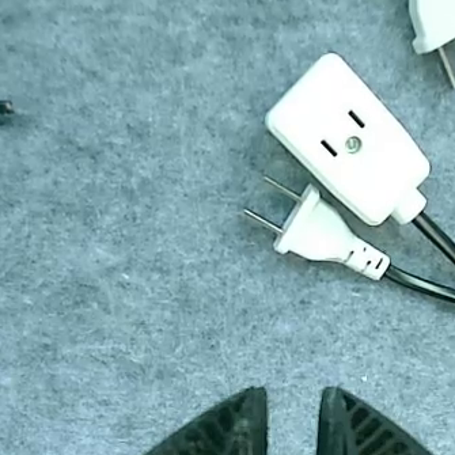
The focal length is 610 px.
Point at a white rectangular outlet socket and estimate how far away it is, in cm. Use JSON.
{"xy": [330, 120], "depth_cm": 18.6}
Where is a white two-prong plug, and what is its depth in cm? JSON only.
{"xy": [315, 234], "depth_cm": 20.3}
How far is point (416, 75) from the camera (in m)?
0.205
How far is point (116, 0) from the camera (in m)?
0.192
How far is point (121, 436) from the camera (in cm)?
22.8
